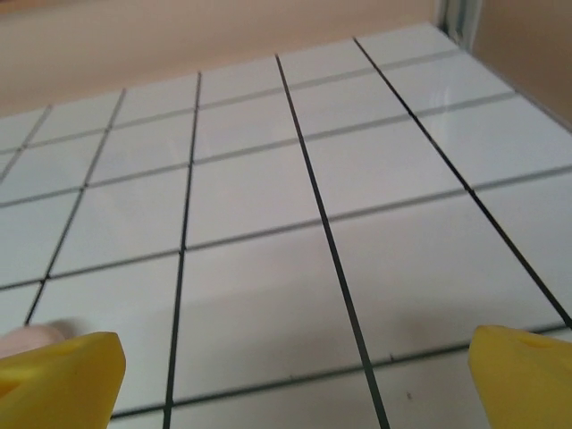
How far does the spot at pixel column 53, row 298 lie from the point of view of this shot in cm? Answer in JSON.
Answer: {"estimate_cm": 23.2}
How far does the spot at pixel column 56, row 214 lie from the point of view of this shot in cm? Answer in JSON.
Answer: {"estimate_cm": 29.5}
How far does the spot at pixel column 549, row 298 lie from the point of view of this shot in cm? Answer in JSON.
Answer: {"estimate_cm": 17.9}
How far does the spot at pixel column 203, row 314 lie from the point of view of this shot in cm? Answer in JSON.
Answer: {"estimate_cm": 20.6}
How far does the spot at pixel column 75, row 193 lie from the point of view of this shot in cm? Answer in JSON.
Answer: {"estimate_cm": 31.2}
How far does the spot at pixel column 331, row 214 lie from the point of view of this shot in cm? Answer in JSON.
Answer: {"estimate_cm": 24.3}
distance from camera to the spot at pixel column 164, row 356 in cm? Answer in JSON.
Answer: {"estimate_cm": 19.1}
